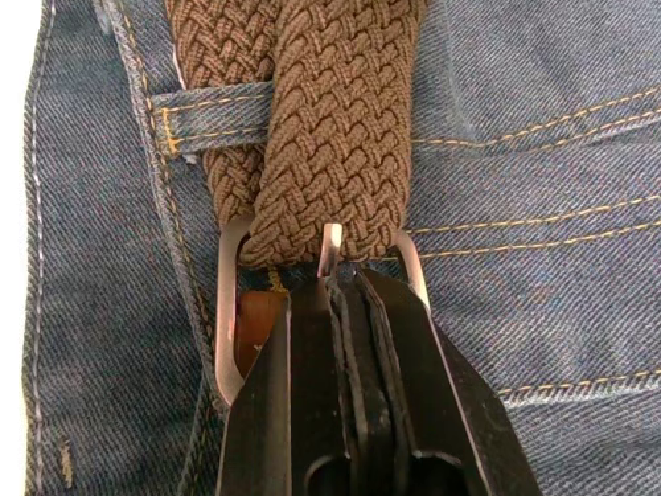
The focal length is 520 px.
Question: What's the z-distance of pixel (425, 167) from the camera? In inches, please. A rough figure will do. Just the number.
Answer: 5

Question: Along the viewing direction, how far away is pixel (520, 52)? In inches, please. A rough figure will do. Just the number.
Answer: 6

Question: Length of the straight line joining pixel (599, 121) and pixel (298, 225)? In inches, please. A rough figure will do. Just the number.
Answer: 4

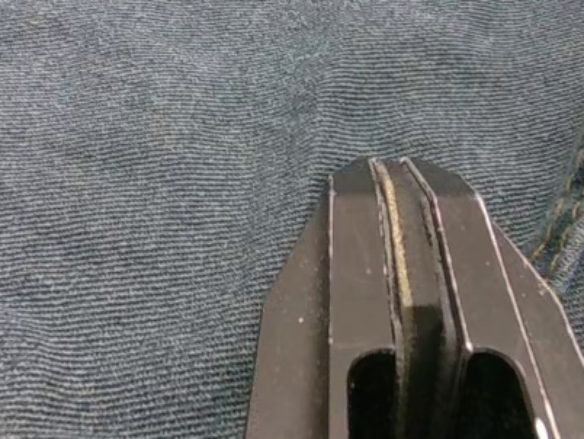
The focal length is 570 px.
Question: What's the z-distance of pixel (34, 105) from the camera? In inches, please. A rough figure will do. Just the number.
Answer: 4

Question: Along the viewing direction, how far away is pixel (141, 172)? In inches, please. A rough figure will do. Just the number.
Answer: 4

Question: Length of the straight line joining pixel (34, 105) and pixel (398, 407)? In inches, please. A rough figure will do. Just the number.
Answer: 4

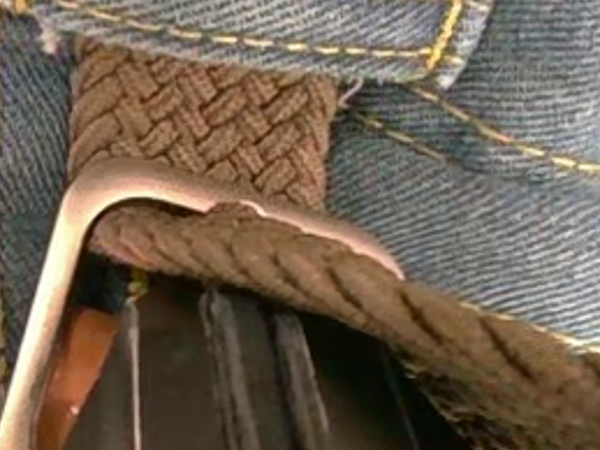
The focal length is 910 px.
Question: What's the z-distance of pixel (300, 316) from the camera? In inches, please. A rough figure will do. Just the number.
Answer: 3

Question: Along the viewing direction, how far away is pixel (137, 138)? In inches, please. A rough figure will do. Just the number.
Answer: 4

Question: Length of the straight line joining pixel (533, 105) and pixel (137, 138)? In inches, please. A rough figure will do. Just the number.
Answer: 2

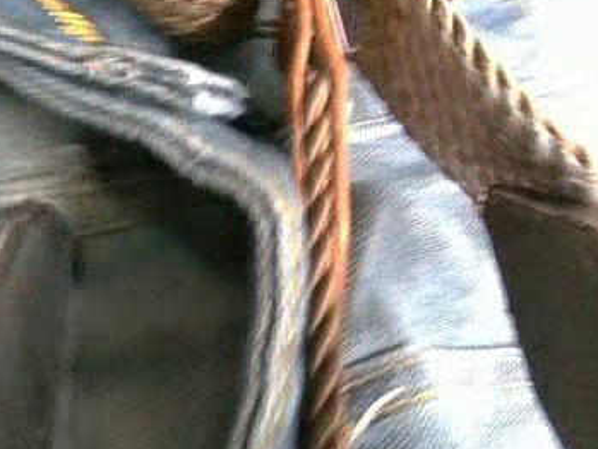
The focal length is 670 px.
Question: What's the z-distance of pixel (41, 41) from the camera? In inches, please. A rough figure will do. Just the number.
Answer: 4

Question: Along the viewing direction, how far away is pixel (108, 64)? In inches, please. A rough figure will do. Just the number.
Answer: 3

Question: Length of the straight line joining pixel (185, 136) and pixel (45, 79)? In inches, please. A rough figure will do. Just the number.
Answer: 1

